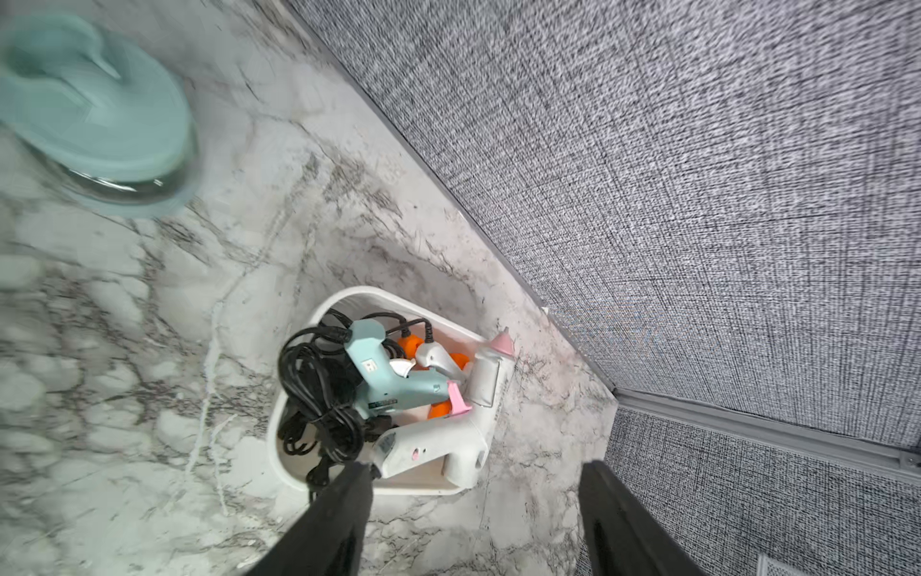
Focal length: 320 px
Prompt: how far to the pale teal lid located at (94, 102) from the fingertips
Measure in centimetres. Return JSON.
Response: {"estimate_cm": 22.4}

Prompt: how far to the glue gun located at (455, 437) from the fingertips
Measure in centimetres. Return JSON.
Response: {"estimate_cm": 23.6}

